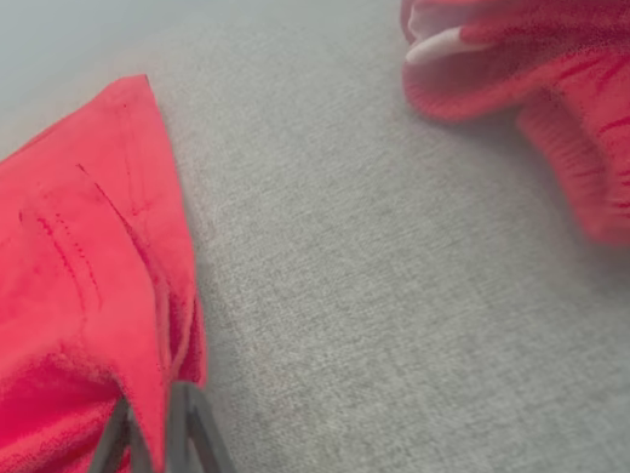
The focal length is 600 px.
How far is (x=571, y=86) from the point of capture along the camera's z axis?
0.135m

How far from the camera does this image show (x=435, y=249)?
0.160m

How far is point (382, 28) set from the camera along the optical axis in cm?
25.0

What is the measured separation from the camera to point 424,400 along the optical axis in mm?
131

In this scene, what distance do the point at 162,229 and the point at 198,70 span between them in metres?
0.117

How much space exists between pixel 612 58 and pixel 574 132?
16 mm

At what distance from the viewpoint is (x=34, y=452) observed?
4.51 inches

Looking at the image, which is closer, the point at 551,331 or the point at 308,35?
the point at 551,331

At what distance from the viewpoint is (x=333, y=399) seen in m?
0.134

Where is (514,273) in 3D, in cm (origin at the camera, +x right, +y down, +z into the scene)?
(4.3, 0.9, 15.1)

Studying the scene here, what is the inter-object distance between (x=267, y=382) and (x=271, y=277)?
3.4 cm

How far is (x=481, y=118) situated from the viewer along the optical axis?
0.632 ft

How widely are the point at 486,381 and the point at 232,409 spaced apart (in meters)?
0.054

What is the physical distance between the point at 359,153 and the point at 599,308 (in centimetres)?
8.2

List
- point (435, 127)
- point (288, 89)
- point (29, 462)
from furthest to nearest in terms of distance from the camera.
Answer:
point (288, 89) → point (435, 127) → point (29, 462)

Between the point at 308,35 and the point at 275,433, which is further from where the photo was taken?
the point at 308,35

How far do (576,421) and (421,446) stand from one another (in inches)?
1.09

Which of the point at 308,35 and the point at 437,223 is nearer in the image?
the point at 437,223

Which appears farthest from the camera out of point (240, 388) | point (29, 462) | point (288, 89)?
point (288, 89)

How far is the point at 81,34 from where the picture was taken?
24.00 inches

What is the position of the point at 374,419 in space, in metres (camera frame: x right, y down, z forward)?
(0.013, 0.038, 0.129)

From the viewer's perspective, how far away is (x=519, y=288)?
14.7 cm

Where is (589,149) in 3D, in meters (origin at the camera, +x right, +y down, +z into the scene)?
(0.052, -0.016, 0.141)
